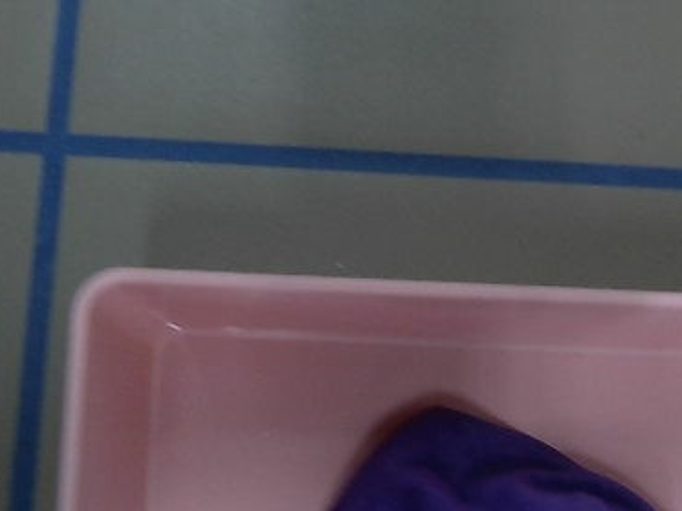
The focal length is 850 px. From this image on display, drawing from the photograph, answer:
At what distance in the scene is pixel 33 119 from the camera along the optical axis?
0.38 meters

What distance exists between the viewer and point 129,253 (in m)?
0.37

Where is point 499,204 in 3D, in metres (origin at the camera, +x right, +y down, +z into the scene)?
(0.072, -0.023, 0.385)

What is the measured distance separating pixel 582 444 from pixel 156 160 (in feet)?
0.73

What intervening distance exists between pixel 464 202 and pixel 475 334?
0.214 feet

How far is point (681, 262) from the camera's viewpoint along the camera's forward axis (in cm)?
38.5

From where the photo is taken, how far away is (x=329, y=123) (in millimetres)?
385

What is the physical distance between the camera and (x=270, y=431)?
14.07 inches

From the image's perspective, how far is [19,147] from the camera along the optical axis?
0.37 m

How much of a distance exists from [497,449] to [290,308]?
110 mm

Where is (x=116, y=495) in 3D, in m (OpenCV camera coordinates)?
(-0.080, 0.086, 0.302)

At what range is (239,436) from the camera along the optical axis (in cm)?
35.6

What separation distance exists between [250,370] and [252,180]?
0.09 meters

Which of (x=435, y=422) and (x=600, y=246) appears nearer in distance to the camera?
(x=435, y=422)

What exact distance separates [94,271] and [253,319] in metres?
0.08

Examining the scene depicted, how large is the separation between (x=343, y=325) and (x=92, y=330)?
0.11 meters

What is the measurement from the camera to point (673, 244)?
1.268 feet

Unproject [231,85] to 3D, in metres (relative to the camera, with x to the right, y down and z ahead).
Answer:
(-0.050, -0.078, 0.385)

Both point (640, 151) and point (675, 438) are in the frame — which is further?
point (640, 151)

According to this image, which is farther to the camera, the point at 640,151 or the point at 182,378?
the point at 640,151

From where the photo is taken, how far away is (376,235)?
0.38 m
